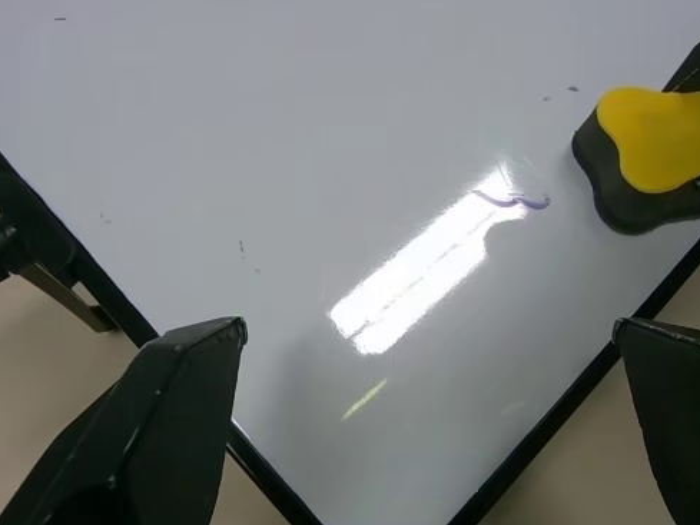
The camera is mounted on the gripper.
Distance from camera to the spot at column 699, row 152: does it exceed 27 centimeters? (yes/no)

no

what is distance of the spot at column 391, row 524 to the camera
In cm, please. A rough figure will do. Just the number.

13

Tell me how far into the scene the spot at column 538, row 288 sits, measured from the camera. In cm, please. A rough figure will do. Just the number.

15

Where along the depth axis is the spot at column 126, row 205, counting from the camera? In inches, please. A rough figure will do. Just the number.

6

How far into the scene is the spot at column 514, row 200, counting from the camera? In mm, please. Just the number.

160

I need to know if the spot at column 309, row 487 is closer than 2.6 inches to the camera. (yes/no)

no

